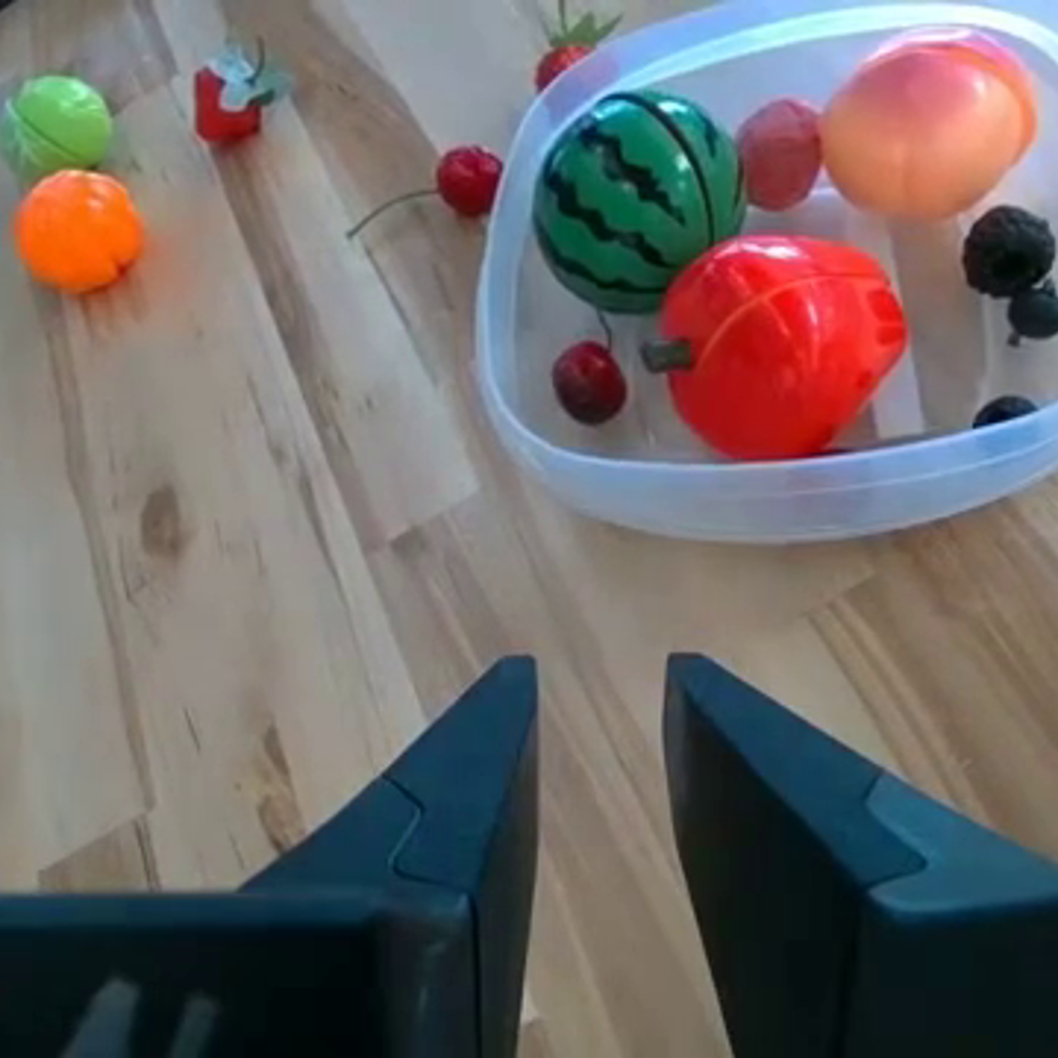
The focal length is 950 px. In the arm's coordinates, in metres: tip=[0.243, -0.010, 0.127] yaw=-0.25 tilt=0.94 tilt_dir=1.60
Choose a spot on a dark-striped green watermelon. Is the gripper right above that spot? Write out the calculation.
Dark-striped green watermelon: pixel (642, 171)
Spot straight below the gripper: (770, 899)
Gap right in the picture ~ -0.004 m
Gap up in the picture ~ 0.187 m
Picture right, in the arm's axes = (cos(yaw), sin(yaw)) = (cos(-0.25), sin(-0.25)) = (0.969, -0.247)
Picture up, in the arm's axes = (-sin(yaw), cos(yaw)) = (0.247, 0.969)
Move = gap right * picture right + gap up * picture up = -0.004 * (0.969, -0.247) + 0.187 * (0.247, 0.969) = (0.042, 0.182) m
New position = tip + move = (0.243, -0.010) + (0.042, 0.182) = (0.285, 0.172) m
Distance to move = sqrt(0.042**2 + 0.182**2) = 0.187 m
Lined up (within 0.02 m)? 0.187 >= 0.02, so no
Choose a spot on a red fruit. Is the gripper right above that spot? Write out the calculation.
Red fruit: pixel (592, 383)
Spot straight below the gripper: (770, 899)
Gap right in the picture ~ -0.033 m
Gap up in the picture ~ 0.148 m
Picture right, in the arm's axes = (cos(yaw), sin(yaw)) = (cos(-0.25), sin(-0.25)) = (0.969, -0.247)
Picture up, in the arm's axes = (-sin(yaw), cos(yaw)) = (0.247, 0.969)
Move = gap right * picture right + gap up * picture up = -0.033 * (0.969, -0.247) + 0.148 * (0.247, 0.969) = (0.005, 0.152) m
New position = tip + move = (0.243, -0.010) + (0.005, 0.152) = (0.248, 0.142) m
Distance to move = sqrt(0.005**2 + 0.152**2) = 0.152 m
Lined up (within 0.02 m)? 0.152 >= 0.02, so no
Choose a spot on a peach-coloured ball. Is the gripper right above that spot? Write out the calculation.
Peach-coloured ball: pixel (930, 119)
Spot straight below the gripper: (770, 899)
Gap right in the picture ~ 0.073 m
Gap up in the picture ~ 0.187 m
Picture right, in the arm's axes = (cos(yaw), sin(yaw)) = (cos(-0.25), sin(-0.25)) = (0.969, -0.247)
Picture up, in the arm's axes = (-sin(yaw), cos(yaw)) = (0.247, 0.969)
Move = gap right * picture right + gap up * picture up = 0.073 * (0.969, -0.247) + 0.187 * (0.247, 0.969) = (0.117, 0.163) m
New position = tip + move = (0.243, -0.010) + (0.117, 0.163) = (0.360, 0.153) m
Distance to move = sqrt(0.117**2 + 0.163**2) = 0.201 m
Lined up (within 0.02 m)? 0.201 >= 0.02, so no
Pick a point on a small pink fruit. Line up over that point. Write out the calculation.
Small pink fruit: pixel (780, 133)
Spot straight below the gripper: (770, 899)
Gap right in the picture ~ 0.036 m
Gap up in the picture ~ 0.224 m
Picture right, in the arm's axes = (cos(yaw), sin(yaw)) = (cos(-0.25), sin(-0.25)) = (0.969, -0.247)
Picture up, in the arm's axes = (-sin(yaw), cos(yaw)) = (0.247, 0.969)
Move = gap right * picture right + gap up * picture up = 0.036 * (0.969, -0.247) + 0.224 * (0.247, 0.969) = (0.090, 0.208) m
New position = tip + move = (0.243, -0.010) + (0.090, 0.208) = (0.333, 0.198) m
Distance to move = sqrt(0.090**2 + 0.208**2) = 0.227 m
Already lined up (within 0.02 m)? 0.227 >= 0.02, so no
